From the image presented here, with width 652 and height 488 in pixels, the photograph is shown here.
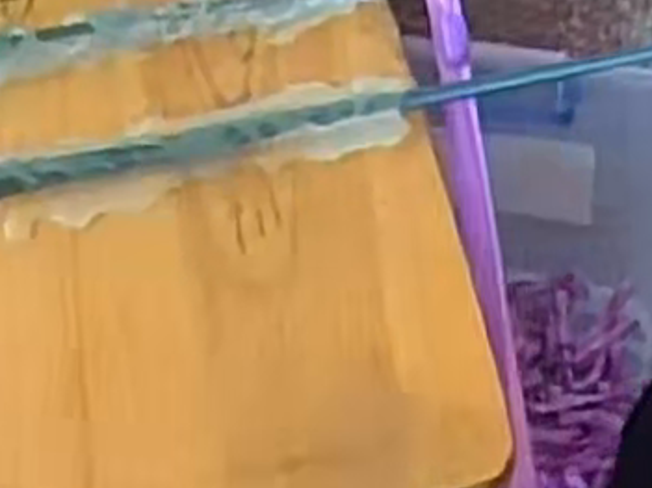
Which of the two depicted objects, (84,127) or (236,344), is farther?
(84,127)

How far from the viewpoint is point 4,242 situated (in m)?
0.360

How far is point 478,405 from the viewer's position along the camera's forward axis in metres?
0.319

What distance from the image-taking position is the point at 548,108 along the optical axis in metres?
0.980

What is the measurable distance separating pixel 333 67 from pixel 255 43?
0.081ft

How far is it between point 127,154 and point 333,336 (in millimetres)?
79

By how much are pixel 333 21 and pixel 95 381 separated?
0.132 meters

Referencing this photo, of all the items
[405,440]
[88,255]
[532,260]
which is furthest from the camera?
[532,260]

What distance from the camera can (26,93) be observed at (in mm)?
385

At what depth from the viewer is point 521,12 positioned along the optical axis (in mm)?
1353

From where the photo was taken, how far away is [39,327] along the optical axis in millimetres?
345

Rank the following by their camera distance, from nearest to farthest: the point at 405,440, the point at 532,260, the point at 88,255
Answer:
1. the point at 405,440
2. the point at 88,255
3. the point at 532,260

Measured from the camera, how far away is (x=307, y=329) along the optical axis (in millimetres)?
334

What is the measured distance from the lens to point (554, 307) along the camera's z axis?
1.115 meters

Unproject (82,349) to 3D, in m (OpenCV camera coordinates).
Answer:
(-0.063, 0.027, 0.339)

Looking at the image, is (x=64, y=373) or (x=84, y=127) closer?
(x=64, y=373)

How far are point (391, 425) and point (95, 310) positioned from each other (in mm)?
86

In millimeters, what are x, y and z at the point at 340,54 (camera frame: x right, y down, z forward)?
(4, -55, 388)

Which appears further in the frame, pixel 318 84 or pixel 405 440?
pixel 318 84

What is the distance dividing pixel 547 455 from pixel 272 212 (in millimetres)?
689

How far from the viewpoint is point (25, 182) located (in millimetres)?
363

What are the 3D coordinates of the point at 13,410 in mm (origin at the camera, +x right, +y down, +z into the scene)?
(-79, 42, 331)
